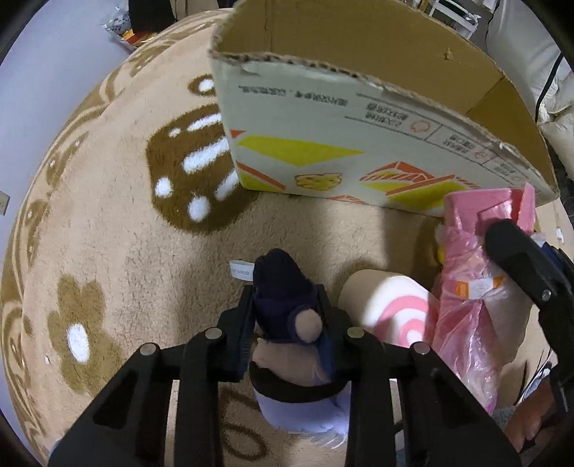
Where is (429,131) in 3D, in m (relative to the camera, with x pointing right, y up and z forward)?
(0.056, 0.040, 0.065)

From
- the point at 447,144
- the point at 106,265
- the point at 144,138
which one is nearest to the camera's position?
the point at 447,144

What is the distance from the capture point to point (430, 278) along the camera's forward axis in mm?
153

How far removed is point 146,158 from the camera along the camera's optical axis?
15.2 cm

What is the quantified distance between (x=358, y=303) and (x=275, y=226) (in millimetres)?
76

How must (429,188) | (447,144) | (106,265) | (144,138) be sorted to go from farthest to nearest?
(144,138)
(106,265)
(429,188)
(447,144)

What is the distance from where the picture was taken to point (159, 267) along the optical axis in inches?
5.50

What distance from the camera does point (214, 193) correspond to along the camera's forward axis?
0.156 m

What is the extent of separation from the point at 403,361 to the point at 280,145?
0.339ft

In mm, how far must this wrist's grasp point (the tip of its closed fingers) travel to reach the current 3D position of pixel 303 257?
30

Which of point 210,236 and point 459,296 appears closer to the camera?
point 459,296

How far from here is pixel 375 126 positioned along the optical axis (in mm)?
72

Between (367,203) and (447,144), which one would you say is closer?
(447,144)

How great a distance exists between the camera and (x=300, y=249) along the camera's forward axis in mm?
151

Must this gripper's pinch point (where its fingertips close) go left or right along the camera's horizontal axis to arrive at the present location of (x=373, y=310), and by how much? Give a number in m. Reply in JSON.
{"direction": "right", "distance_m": 0.043}

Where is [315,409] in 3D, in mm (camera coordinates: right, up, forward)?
(14, -80, 77)

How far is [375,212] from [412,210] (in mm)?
34

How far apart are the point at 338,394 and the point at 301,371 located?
23 mm

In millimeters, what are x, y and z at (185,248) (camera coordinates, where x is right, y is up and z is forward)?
(-69, -10, 145)

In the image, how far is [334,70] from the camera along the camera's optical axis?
0.050m

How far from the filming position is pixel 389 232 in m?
0.158

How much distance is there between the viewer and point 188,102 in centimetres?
16.6

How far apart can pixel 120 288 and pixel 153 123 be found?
0.477 feet

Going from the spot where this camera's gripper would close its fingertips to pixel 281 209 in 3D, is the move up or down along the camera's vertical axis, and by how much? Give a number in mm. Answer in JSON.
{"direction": "up", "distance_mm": 52}

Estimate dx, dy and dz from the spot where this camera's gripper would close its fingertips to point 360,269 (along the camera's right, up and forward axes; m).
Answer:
(0.054, 0.010, 0.020)

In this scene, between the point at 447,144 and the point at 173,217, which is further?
the point at 173,217

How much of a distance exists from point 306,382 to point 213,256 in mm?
100
